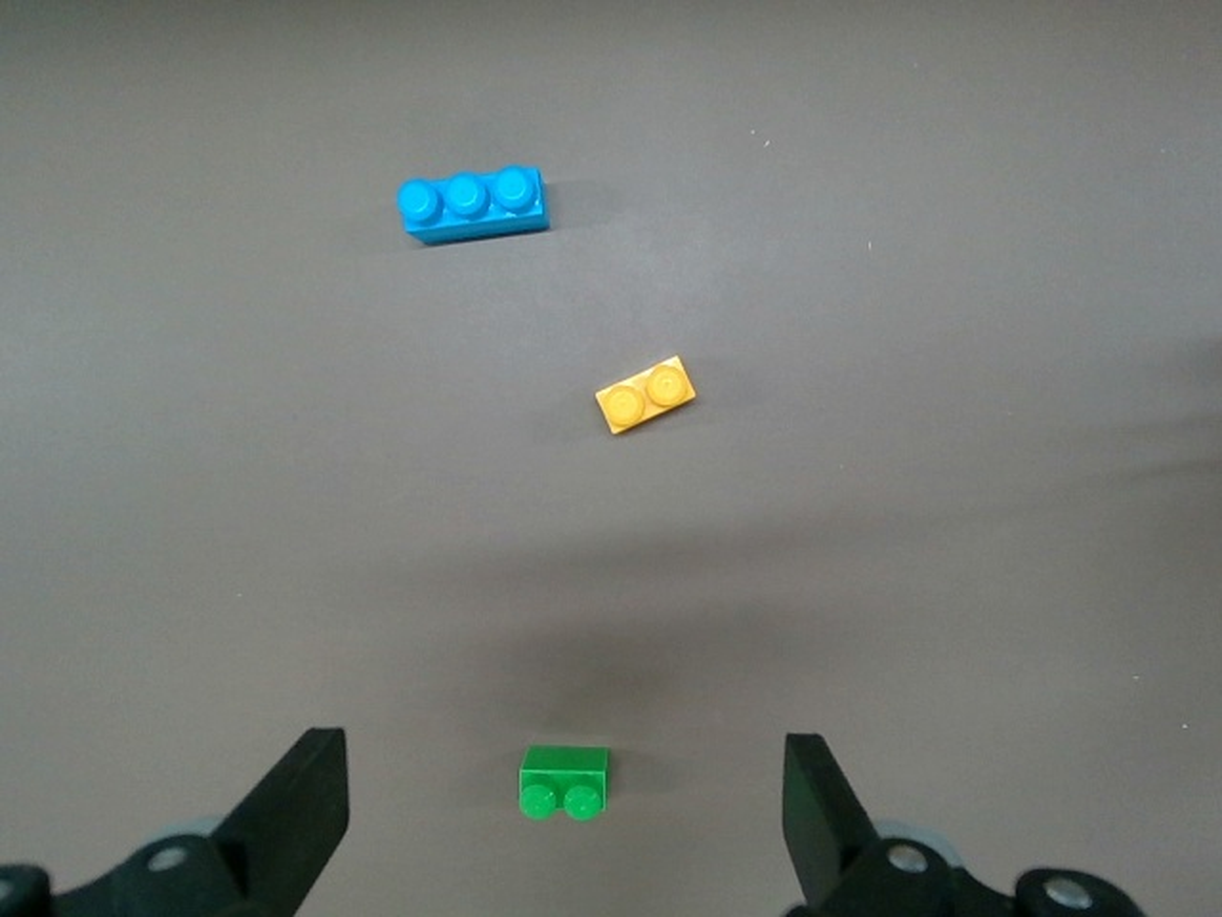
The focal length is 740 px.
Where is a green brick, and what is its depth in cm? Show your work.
Location: (562, 774)
Edge pixels: (519, 781), (605, 784)
Apparent size = √((605 - 519)² + (784 - 781)²) = 86 px
True size ≈ 6.1 cm
Distance from the camera = focal length · true size / apparent size = 740 · 6.1 / 86 = 52.5 cm
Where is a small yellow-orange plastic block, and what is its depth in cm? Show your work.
Location: (631, 402)
Edge pixels: (603, 415), (686, 376)
Apparent size = √((686 - 603)² + (415 - 376)²) = 92 px
True size ≈ 6.1 cm
Distance from the camera = focal length · true size / apparent size = 740 · 6.1 / 92 = 49.1 cm
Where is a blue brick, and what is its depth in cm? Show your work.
Location: (468, 205)
Edge pixels: (401, 214), (545, 196)
Apparent size = √((545 - 401)² + (214 - 196)²) = 145 px
True size ≈ 9.5 cm
Distance from the camera = focal length · true size / apparent size = 740 · 9.5 / 145 = 48.5 cm
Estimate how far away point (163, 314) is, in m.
0.541
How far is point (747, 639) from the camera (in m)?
0.554
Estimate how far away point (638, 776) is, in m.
0.568
